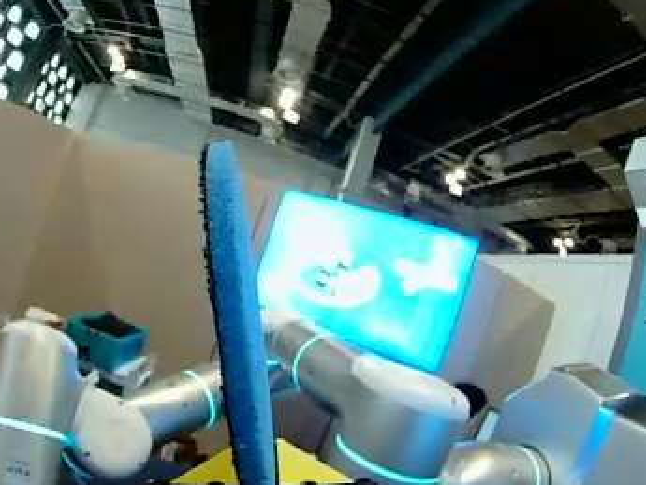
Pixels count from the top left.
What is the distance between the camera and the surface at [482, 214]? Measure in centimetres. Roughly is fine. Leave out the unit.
765
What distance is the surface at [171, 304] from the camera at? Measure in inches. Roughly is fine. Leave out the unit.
89
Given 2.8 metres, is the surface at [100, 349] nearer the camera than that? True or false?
True
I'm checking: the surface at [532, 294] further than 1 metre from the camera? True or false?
True
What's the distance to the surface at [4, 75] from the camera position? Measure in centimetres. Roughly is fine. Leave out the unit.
429
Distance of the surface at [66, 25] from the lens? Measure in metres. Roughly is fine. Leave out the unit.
4.95
